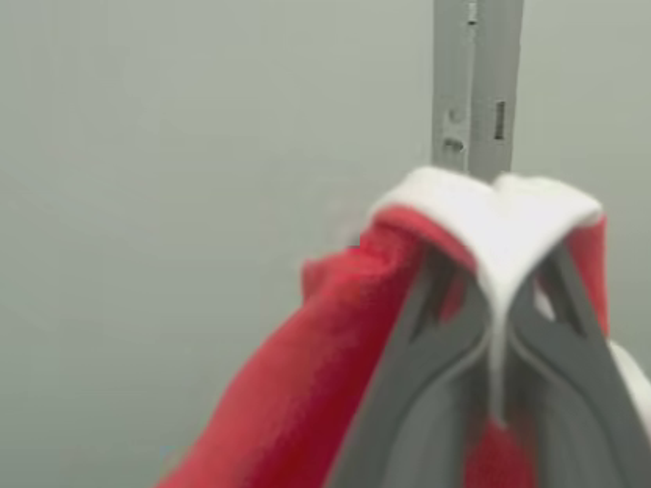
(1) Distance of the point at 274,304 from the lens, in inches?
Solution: 26.2
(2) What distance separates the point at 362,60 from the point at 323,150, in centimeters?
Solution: 7.8
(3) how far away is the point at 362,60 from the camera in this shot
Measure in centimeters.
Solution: 57.8
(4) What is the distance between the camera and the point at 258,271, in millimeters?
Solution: 646
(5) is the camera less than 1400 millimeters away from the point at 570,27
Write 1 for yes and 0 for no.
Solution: 1
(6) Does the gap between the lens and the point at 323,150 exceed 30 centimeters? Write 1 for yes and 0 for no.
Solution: 1
